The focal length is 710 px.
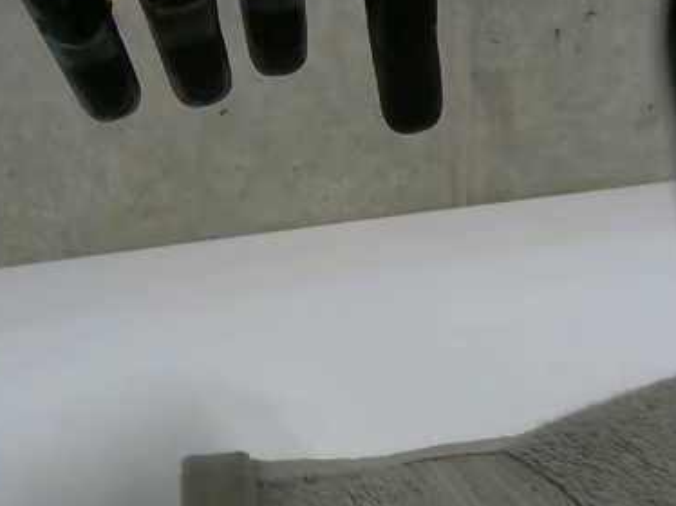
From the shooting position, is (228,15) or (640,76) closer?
(228,15)

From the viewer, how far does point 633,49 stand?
0.671m

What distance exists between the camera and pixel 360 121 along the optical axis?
608 millimetres

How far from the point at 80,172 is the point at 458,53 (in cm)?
32.4

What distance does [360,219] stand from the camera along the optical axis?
626 millimetres

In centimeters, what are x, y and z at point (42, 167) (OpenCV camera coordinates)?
(-21.3, -6.2, 54.3)

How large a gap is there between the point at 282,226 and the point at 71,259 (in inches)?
6.48

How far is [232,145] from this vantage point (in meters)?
0.580

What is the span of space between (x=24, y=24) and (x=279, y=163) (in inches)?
7.94

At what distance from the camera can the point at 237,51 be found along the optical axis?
22.19 inches

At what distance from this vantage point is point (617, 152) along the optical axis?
0.694 meters

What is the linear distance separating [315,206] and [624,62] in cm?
33.4

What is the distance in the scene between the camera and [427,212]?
637mm

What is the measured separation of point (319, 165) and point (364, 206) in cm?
5.4

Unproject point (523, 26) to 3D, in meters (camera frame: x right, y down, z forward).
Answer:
(0.166, -0.203, 0.632)

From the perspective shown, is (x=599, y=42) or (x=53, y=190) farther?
(x=599, y=42)

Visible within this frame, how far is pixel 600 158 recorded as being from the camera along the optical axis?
2.264 ft

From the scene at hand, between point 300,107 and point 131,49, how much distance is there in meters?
0.133

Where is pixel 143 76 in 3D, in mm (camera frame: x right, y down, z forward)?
(-142, -130, 548)

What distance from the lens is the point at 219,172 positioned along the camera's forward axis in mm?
582
